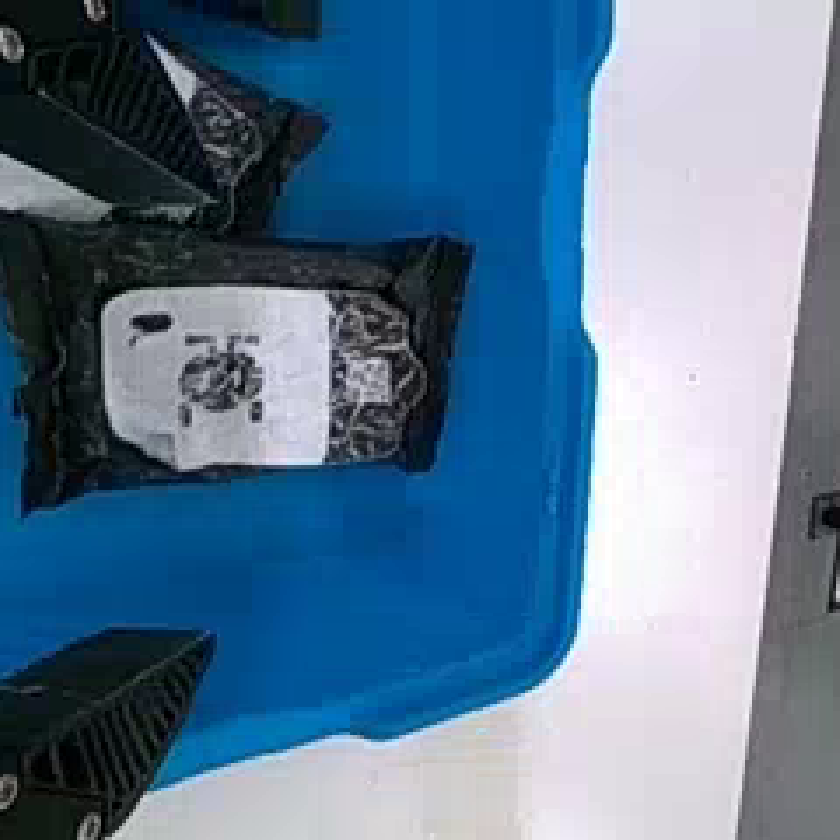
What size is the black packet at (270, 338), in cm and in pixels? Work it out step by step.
Real size ≈ 12.5 cm
Endpoints: (21, 364), (456, 320)
Apparent size = √((456 - 21)² + (364 - 320)²) = 437 px
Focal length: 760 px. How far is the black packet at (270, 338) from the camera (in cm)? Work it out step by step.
Depth = focal length × real size / apparent size = 760 × 12.5 / 437 = 21.7 cm
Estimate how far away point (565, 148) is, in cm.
22.4
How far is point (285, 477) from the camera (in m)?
0.279
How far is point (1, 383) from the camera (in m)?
0.227
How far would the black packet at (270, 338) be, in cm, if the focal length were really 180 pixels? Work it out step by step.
Depth = focal length × real size / apparent size = 180 × 12.5 / 437 = 5.1 cm
